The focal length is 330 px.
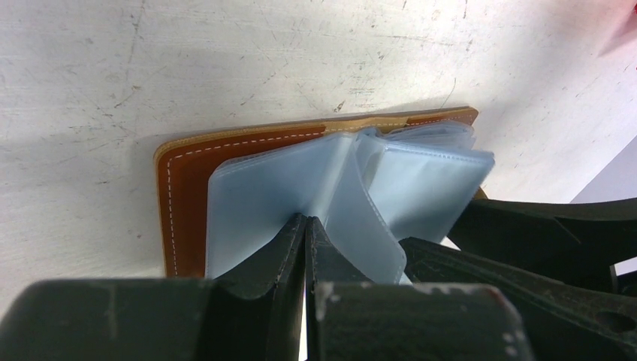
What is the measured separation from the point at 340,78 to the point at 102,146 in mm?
75

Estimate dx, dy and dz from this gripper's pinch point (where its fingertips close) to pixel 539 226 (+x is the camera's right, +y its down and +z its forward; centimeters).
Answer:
(11.5, 0.4, 1.0)

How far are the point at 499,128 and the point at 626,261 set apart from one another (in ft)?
0.317

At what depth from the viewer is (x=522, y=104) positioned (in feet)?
0.675

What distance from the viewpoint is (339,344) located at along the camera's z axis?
2.9cm

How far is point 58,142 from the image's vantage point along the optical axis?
0.255 ft

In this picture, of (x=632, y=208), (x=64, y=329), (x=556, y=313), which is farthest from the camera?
(x=632, y=208)

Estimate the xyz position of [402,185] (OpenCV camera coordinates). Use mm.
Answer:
(37, 0, 139)

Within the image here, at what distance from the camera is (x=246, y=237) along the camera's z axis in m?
0.125

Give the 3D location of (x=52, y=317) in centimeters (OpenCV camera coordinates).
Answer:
(-2.5, 1.3, 3.0)

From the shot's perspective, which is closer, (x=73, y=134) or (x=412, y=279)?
(x=73, y=134)

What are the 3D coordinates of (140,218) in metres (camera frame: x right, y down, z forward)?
(-0.057, 0.011, 0.105)

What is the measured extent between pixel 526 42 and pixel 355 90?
106 millimetres

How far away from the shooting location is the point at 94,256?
105 millimetres

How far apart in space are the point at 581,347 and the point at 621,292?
2.40 inches

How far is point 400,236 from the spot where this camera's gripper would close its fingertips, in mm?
48

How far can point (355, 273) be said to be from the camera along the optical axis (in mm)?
80

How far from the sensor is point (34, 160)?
0.077 m

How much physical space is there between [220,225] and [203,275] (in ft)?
0.104

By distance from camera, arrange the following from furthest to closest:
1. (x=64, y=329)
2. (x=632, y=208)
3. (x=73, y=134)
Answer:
1. (x=632, y=208)
2. (x=73, y=134)
3. (x=64, y=329)

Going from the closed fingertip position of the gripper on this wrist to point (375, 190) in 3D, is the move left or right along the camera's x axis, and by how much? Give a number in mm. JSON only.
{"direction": "right", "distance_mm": 30}

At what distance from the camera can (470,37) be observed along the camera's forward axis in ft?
0.441

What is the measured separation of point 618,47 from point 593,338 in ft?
0.748

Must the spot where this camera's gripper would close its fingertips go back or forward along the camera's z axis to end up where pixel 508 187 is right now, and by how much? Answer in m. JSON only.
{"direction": "forward", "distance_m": 0.164}

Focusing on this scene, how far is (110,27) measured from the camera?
6.8cm

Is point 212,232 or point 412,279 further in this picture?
point 412,279
